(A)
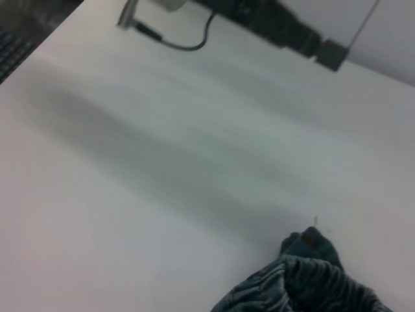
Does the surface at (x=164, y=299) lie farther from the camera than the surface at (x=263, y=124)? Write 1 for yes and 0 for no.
0

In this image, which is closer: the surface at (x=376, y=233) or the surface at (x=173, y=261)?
The surface at (x=173, y=261).

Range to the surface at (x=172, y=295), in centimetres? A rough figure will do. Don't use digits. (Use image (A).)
Thirty-one centimetres.

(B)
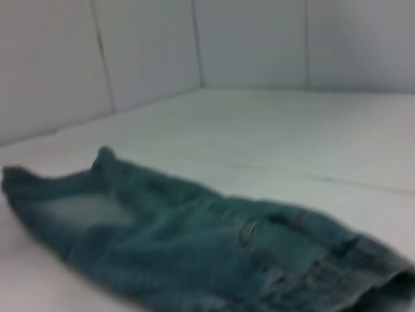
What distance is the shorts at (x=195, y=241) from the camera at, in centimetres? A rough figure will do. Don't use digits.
Thirty-four centimetres.

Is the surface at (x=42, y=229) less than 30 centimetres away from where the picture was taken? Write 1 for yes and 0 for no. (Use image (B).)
0

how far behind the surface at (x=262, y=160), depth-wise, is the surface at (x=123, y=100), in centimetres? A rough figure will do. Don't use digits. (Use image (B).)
Forty-seven centimetres.

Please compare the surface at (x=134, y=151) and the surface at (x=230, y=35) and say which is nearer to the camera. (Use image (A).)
The surface at (x=134, y=151).

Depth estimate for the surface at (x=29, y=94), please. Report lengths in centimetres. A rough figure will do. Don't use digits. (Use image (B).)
Eighty-nine centimetres.

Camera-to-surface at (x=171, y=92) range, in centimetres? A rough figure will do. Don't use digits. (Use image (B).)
One hundred twenty-two centimetres.

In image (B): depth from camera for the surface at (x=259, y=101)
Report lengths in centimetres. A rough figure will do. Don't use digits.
One hundred seven centimetres.

